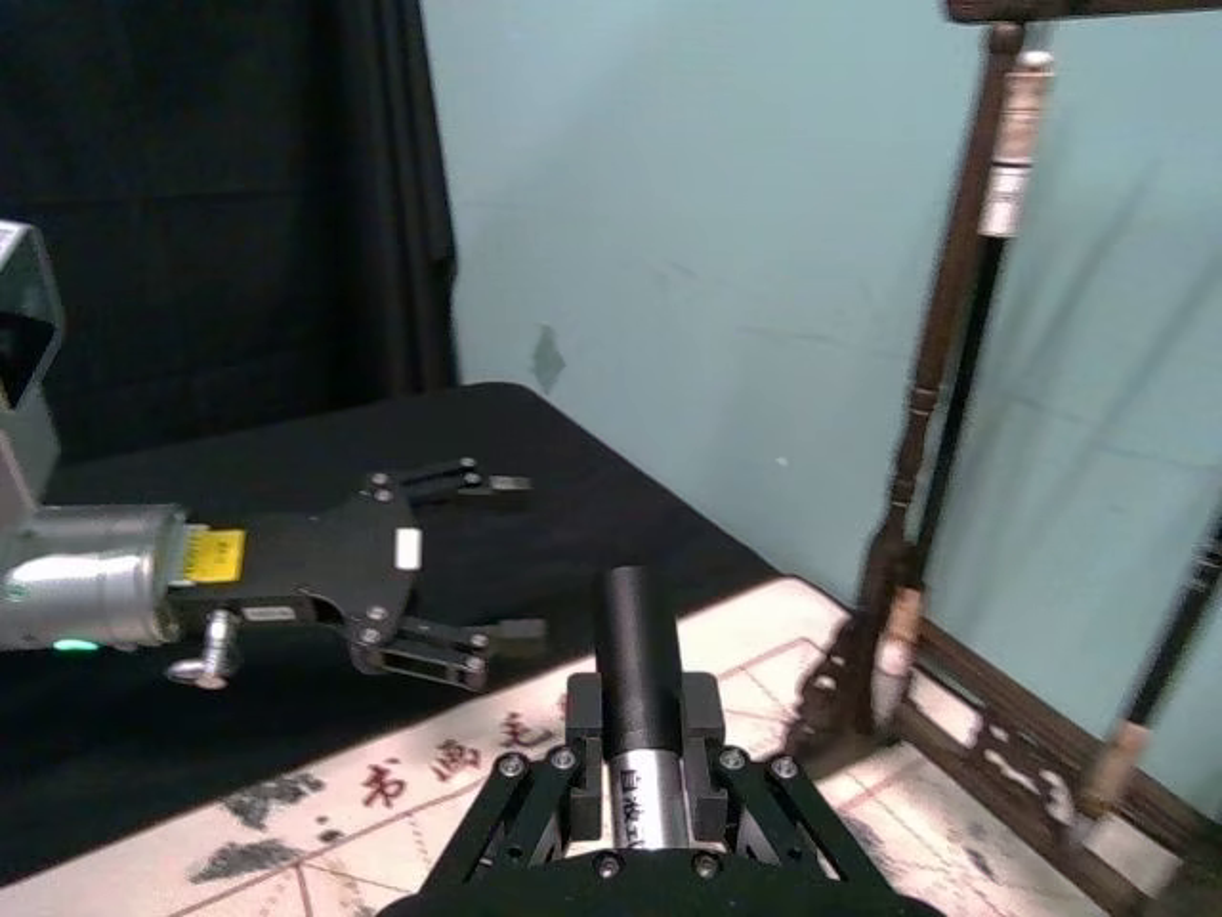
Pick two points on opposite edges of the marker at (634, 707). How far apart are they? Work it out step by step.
True size ≈ 1.6 cm
Opposite edges: (604, 709), (680, 705)
Size in pixels = √((680 - 604)² + (709 - 705)²) = 76 px
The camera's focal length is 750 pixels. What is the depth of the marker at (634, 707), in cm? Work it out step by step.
Distance = focal length · true size / size in pixels = 750 · 1.6 / 76 = 15.8 cm
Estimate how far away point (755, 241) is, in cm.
48.7
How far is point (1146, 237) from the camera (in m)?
0.301
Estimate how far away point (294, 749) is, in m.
0.388
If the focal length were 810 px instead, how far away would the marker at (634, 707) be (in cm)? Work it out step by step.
Distance = focal length · true size / size in pixels = 810 · 1.6 / 76 = 17.1 cm
